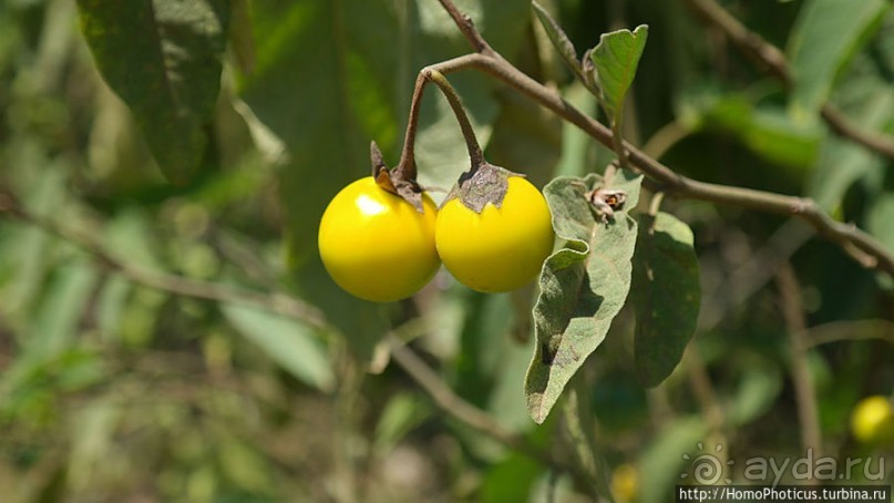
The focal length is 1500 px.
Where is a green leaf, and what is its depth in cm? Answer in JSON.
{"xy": [578, 285], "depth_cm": 31.8}
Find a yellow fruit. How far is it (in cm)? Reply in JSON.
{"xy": [378, 243], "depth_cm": 32.7}
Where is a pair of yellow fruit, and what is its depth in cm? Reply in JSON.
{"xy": [431, 238], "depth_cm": 33.4}
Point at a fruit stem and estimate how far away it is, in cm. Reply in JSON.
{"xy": [410, 134], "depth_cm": 32.7}
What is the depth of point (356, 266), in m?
0.329
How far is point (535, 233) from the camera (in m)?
0.321
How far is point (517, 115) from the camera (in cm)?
42.0
